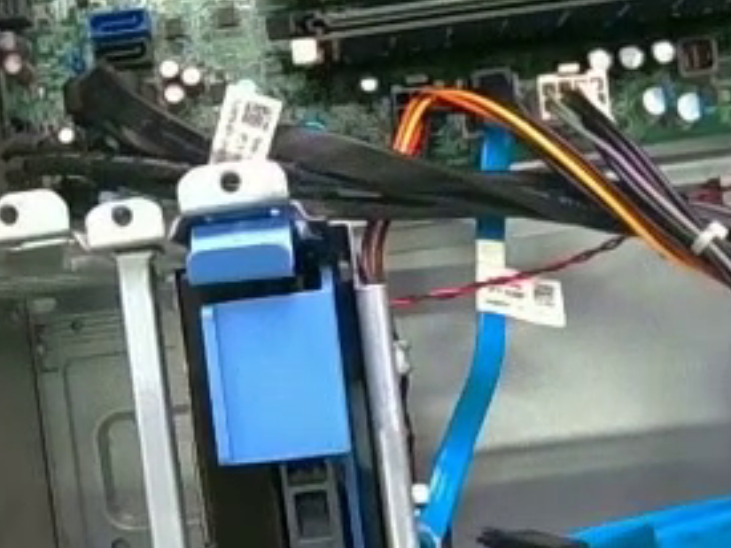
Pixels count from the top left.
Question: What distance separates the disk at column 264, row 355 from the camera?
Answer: 16.6 centimeters

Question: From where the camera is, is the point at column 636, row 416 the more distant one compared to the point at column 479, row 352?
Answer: Yep

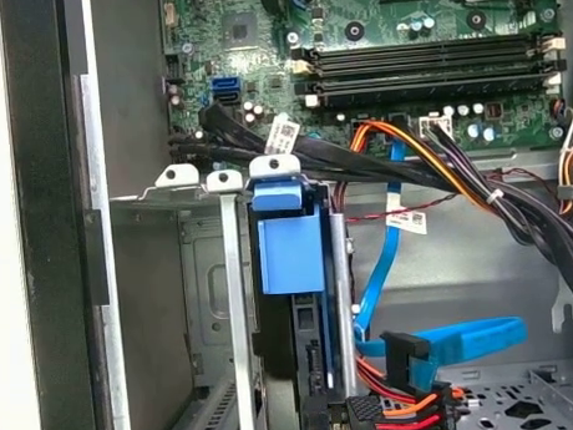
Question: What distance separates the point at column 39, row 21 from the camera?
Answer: 16.0 centimeters

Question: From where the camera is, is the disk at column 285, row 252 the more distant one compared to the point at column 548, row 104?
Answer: Nope

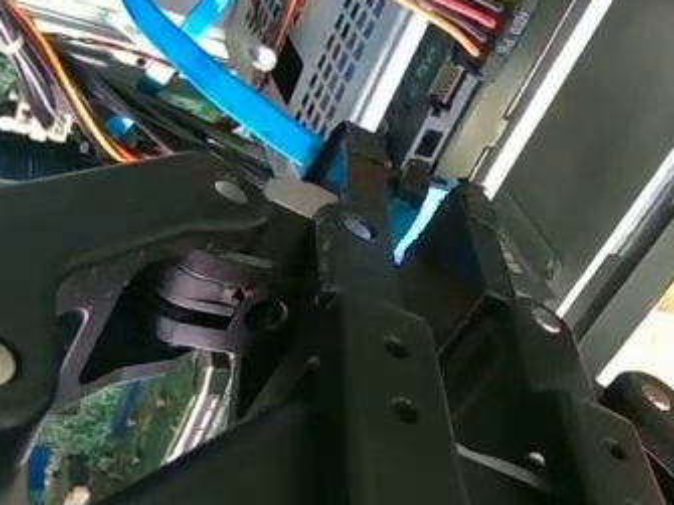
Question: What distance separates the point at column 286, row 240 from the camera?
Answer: 11.7 centimeters

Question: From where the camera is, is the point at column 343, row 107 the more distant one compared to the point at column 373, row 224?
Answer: Yep

